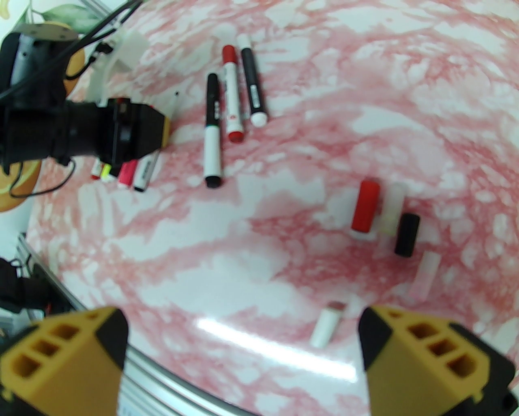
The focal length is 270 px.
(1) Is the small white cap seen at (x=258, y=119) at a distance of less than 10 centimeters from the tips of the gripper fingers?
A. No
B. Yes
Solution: A.
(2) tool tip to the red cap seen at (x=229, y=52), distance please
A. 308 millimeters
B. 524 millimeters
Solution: A.
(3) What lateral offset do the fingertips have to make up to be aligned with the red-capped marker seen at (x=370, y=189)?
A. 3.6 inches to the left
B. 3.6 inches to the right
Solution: B.
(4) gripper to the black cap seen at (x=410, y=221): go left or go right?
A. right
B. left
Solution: A.
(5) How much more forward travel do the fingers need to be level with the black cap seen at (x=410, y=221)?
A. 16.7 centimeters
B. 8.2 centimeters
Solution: B.
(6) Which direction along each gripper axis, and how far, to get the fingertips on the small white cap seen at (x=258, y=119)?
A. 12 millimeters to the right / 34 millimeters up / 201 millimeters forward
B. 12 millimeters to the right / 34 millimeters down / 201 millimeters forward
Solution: A.
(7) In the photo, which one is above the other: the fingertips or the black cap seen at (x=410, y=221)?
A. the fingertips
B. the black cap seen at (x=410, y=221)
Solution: B.
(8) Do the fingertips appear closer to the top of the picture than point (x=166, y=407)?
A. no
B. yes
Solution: B.
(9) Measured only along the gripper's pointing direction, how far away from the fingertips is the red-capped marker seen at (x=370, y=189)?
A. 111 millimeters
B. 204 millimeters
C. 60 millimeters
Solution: A.
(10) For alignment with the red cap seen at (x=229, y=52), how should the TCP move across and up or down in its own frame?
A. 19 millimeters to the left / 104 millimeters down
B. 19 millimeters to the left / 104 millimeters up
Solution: B.
